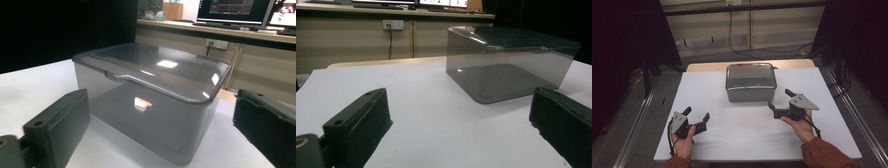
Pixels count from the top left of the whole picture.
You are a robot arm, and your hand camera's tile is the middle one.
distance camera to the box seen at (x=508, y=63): 23.7 centimeters
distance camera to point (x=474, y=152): 17.9 centimeters
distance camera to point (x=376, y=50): 136.6 centimeters
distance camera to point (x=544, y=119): 7.9 centimeters
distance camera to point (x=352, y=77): 32.1 centimeters
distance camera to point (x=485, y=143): 19.3 centimeters
